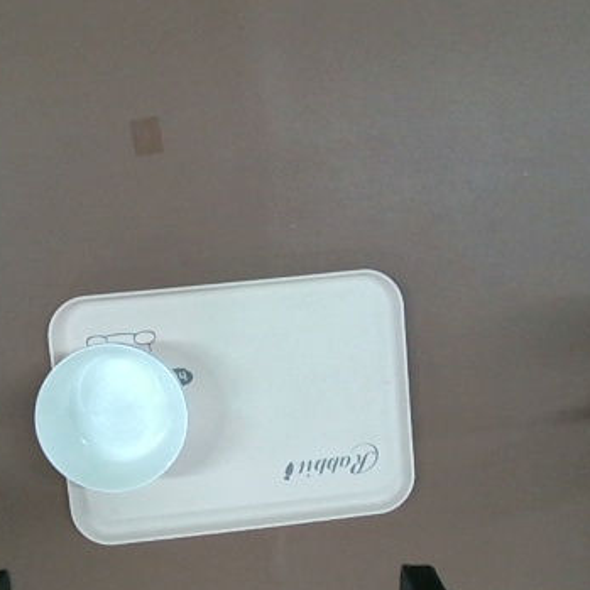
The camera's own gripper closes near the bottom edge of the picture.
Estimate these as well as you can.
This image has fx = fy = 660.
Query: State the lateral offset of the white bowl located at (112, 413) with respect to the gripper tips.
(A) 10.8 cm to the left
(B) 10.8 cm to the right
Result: A
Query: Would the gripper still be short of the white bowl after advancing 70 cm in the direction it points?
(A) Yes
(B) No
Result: B
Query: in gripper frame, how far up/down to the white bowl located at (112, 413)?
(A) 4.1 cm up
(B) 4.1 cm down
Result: B
